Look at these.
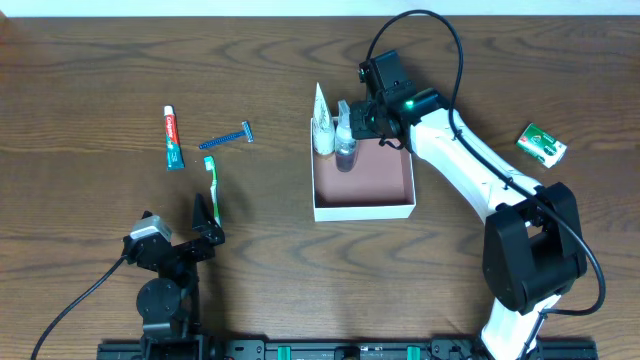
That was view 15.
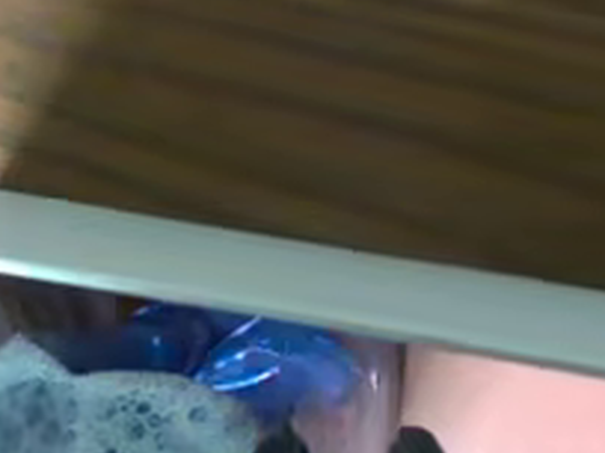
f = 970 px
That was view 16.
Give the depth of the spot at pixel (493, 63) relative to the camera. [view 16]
19.0 centimetres.
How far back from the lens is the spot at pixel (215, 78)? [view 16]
20.3 centimetres.
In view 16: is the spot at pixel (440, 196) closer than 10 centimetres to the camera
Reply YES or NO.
NO.
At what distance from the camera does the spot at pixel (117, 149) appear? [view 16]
20.9 centimetres.
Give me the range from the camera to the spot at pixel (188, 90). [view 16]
20.5 centimetres.
